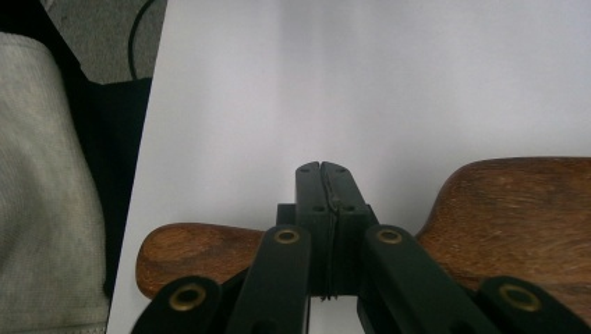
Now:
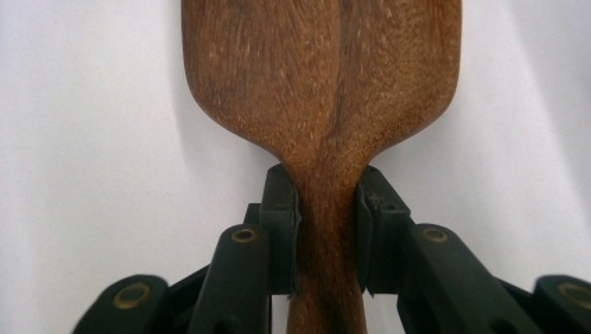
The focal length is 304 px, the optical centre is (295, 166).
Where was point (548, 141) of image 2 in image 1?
out of view
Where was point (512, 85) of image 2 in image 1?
out of view
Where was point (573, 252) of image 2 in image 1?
out of view
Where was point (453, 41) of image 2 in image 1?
out of view
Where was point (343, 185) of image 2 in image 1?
moved
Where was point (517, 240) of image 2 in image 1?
out of view
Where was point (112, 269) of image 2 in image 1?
out of view
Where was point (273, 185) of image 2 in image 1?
on the gripper
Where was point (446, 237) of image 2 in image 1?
on the gripper
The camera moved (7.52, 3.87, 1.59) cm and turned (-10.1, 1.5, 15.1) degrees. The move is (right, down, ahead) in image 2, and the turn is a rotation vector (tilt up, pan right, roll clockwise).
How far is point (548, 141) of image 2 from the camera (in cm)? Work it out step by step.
In image 1: out of view, so can't triangulate
Depth by eye ~ 11.8 cm
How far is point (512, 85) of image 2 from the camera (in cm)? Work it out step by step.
In image 1: out of view, so can't triangulate
Depth by eye ~ 12.1 cm
